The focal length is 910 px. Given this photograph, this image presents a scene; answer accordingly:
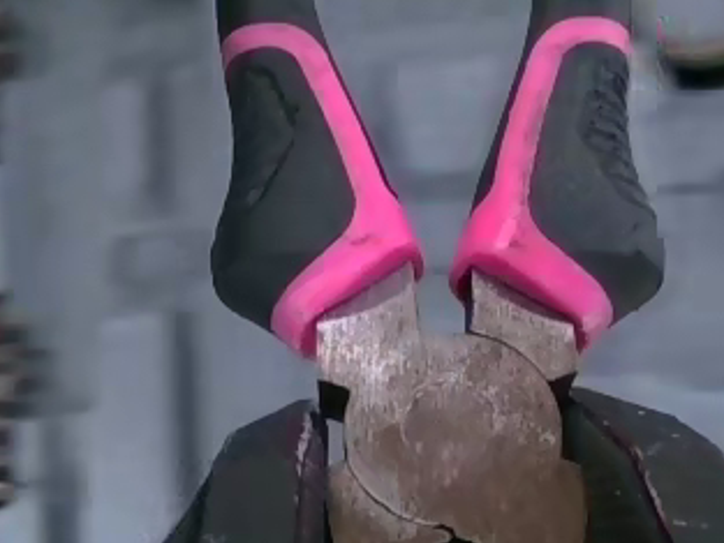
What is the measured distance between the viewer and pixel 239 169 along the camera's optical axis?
0.332 feet

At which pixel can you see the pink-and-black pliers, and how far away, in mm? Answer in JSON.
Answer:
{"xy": [579, 183], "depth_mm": 97}

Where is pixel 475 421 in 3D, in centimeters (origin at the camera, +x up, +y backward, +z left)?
(-1.5, -8.8, -1.1)

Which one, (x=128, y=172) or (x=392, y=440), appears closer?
(x=392, y=440)

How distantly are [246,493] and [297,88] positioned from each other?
48 millimetres

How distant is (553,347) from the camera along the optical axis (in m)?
0.09

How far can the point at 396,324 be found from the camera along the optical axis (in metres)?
0.09

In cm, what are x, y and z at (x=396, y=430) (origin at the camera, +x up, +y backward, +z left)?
(-1.6, -8.8, -0.3)

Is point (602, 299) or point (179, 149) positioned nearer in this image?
point (602, 299)

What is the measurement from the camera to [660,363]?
193 mm

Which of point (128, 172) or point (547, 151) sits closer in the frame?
point (547, 151)

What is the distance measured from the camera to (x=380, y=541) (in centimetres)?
8.3

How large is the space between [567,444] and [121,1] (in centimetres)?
16.8

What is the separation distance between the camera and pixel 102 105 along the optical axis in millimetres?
215

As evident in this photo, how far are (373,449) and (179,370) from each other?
0.12m

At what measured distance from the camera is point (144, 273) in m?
0.21

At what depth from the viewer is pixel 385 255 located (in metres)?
0.09

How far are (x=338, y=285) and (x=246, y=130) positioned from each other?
2.2 centimetres
